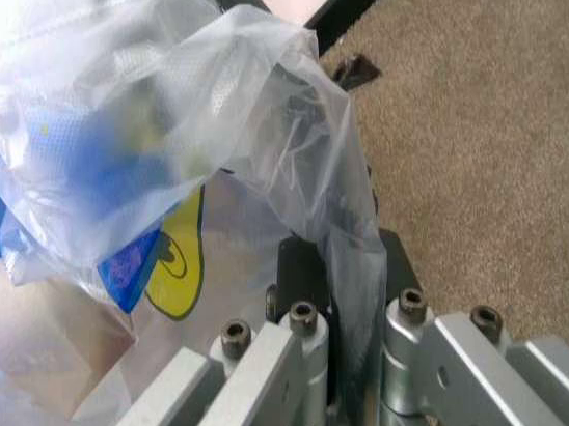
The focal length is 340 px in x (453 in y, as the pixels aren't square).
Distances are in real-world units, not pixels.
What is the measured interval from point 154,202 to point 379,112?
0.39 meters

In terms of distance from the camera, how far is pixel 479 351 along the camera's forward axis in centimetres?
7.0

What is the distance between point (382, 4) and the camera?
0.46m

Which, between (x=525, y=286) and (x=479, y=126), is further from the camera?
(x=479, y=126)

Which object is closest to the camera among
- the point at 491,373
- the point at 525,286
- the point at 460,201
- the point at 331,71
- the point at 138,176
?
the point at 491,373

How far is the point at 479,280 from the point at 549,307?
0.06 meters

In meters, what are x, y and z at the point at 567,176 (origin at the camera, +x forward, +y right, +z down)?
(0.306, 0.266, -0.026)

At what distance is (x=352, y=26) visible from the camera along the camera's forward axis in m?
0.48

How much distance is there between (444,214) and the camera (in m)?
0.36

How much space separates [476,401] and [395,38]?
44.1cm

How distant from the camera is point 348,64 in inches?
18.68

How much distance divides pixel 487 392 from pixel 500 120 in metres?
0.36

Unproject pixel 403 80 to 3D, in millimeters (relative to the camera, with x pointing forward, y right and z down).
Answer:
(425, 151, -126)

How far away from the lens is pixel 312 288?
0.323 feet

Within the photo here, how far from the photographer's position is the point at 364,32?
47.0 cm

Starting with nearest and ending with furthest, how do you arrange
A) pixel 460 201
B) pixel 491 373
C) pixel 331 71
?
pixel 491 373, pixel 460 201, pixel 331 71

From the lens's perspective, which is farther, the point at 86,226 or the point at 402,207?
the point at 402,207

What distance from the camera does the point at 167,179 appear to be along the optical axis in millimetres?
96

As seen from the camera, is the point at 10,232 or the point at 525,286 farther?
the point at 525,286

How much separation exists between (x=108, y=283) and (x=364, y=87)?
411mm

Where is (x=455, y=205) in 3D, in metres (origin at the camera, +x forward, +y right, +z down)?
(0.358, 0.185, -0.006)

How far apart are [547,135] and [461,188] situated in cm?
8.6

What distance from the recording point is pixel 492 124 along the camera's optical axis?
0.35m
